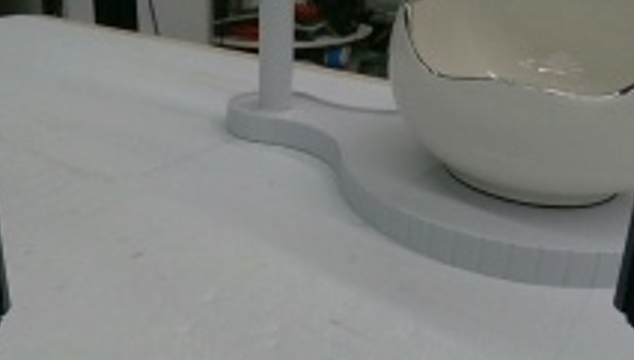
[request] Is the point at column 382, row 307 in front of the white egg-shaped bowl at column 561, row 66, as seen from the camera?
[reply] Yes
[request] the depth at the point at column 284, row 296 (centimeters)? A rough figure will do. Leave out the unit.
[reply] 23
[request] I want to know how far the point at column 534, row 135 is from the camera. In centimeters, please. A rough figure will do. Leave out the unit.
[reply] 24
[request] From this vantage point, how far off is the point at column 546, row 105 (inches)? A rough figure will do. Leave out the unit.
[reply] 9
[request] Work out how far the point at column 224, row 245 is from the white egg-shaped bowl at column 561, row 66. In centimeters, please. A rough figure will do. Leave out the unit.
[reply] 17
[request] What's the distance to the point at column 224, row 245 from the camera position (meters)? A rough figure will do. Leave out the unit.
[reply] 0.26
